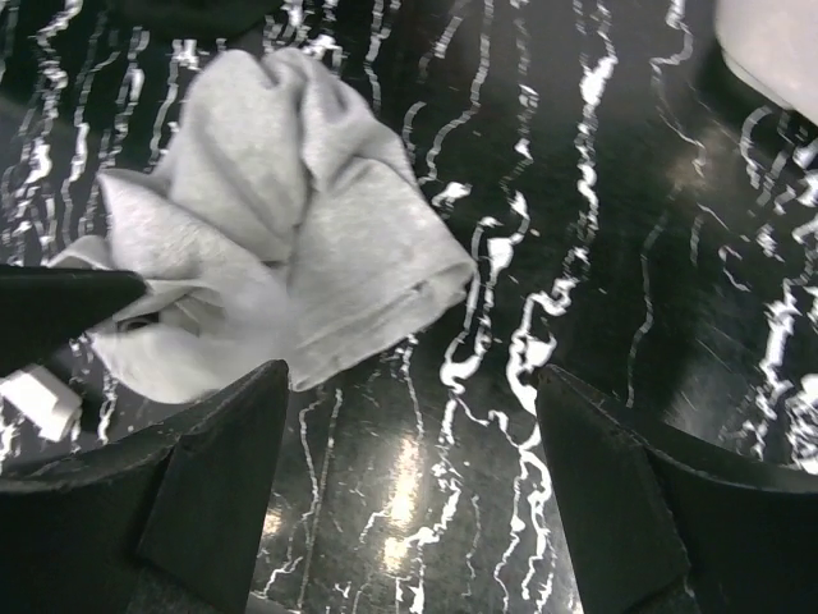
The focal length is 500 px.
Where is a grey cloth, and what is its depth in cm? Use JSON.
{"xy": [283, 236], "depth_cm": 32.1}
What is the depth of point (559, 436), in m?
0.126
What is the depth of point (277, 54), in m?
0.288
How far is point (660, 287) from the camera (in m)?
0.262
